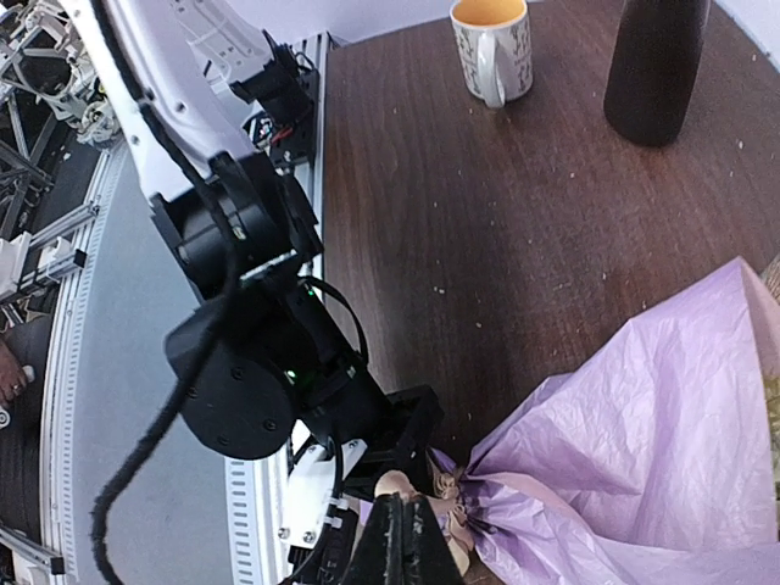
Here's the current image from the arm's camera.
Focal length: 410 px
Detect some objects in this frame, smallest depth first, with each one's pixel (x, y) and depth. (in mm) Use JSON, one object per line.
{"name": "black cylindrical bottle", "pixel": [655, 66], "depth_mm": 297}
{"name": "white mug", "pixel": [492, 37], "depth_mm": 371}

